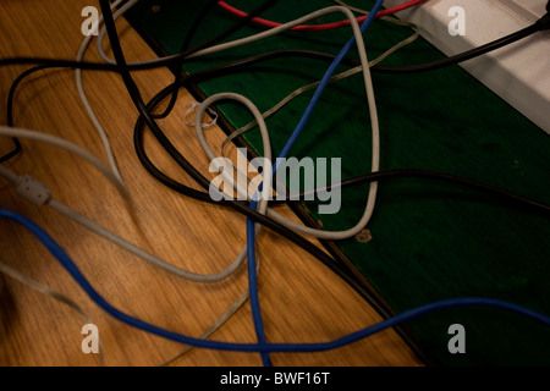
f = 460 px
| gripper opening for the white plastic connector located at [33, 190] (metres) | 0.019 |
| max dimension of the white plastic connector located at [33, 190] (metres) | 0.032 |
